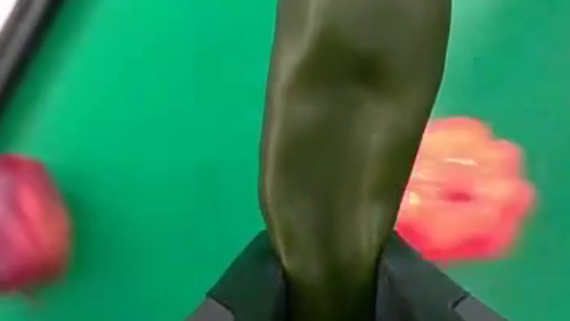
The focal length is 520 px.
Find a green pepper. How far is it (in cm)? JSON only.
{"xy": [362, 8], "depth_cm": 7.7}
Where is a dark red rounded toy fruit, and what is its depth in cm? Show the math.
Pixel: (3, 228)
Endpoints: (1, 154), (1, 293)
Apparent size = 293 - 154 = 139 px
Actual size: about 7.1 cm
Distance = focal length * actual size / apparent size = 520 * 7.1 / 139 = 26.6 cm
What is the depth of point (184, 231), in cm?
30.4
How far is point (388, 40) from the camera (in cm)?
7.8
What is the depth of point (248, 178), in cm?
30.6
